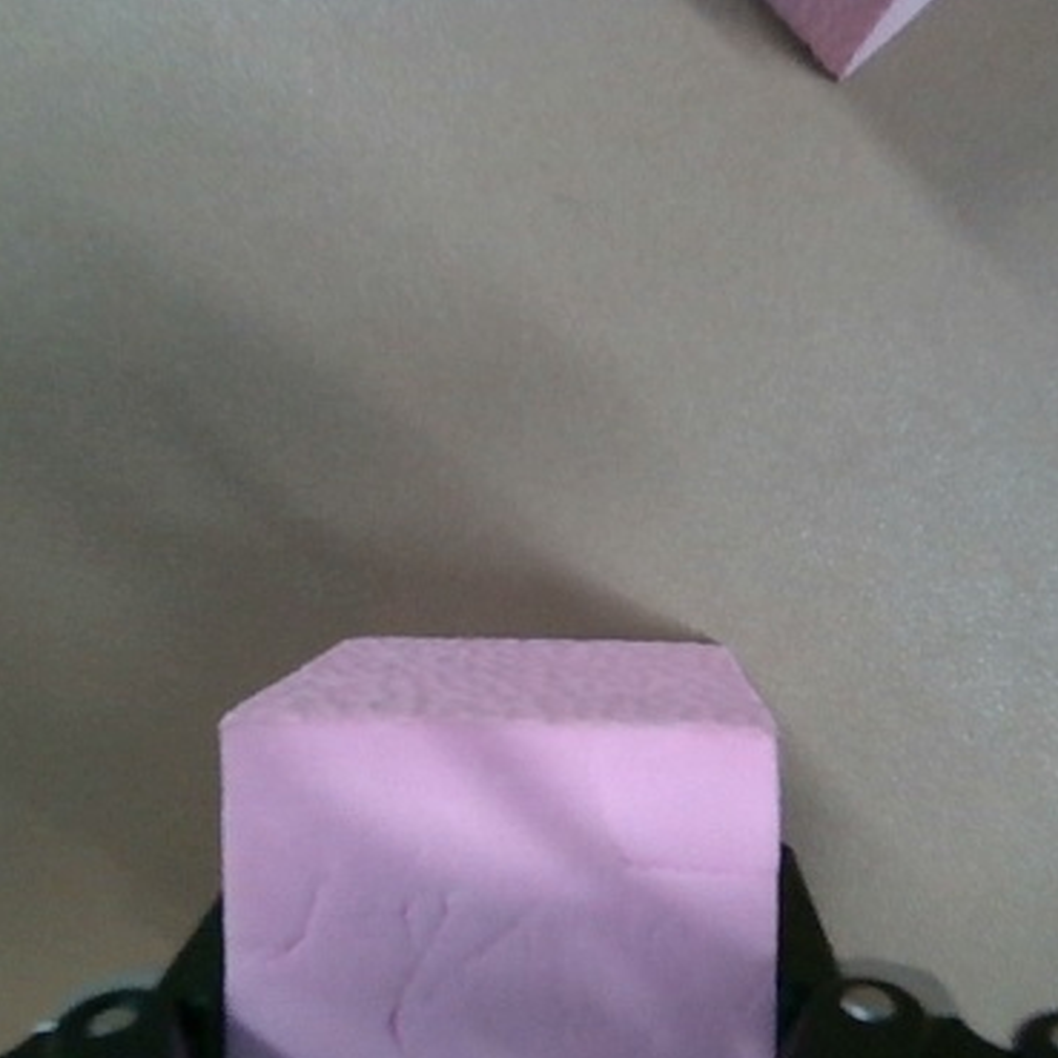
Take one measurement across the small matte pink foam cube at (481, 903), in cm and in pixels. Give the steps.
Real size ≈ 5.7 cm
Edge pixels: (225, 903), (775, 903)
Apparent size = 775 − 225 = 550 px
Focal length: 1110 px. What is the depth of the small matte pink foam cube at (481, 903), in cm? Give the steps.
Distance from the camera = focal length × real size ÷ apparent size = 1110 × 5.7 ÷ 550 = 11.5 cm
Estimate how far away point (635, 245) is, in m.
0.172
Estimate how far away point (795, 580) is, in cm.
17.3
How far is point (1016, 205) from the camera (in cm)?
17.2
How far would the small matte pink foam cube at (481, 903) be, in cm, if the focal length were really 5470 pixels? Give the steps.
Distance from the camera = focal length × real size ÷ apparent size = 5470 × 5.7 ÷ 550 = 56.7 cm
